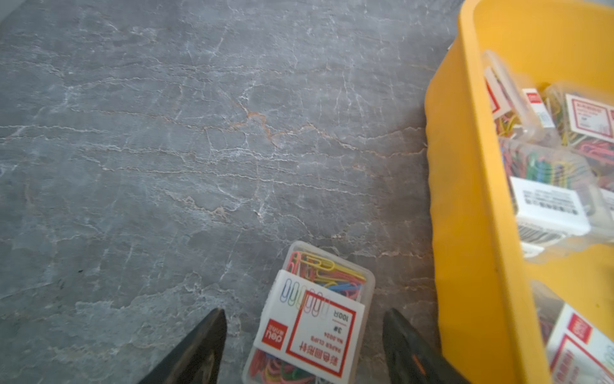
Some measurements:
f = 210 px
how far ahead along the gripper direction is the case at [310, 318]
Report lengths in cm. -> About 0.9 cm, forward only.
